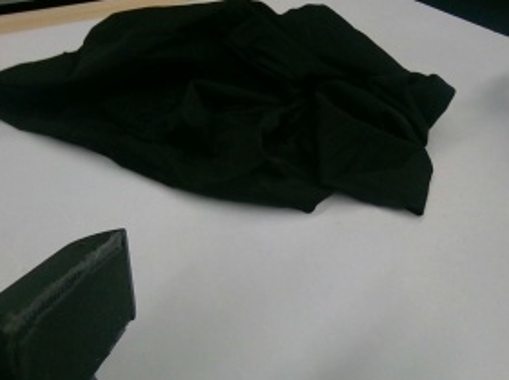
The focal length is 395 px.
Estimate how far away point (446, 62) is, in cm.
42.5
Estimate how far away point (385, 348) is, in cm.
18.6
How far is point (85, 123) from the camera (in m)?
0.26
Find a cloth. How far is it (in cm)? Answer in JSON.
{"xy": [232, 100], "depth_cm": 26.3}
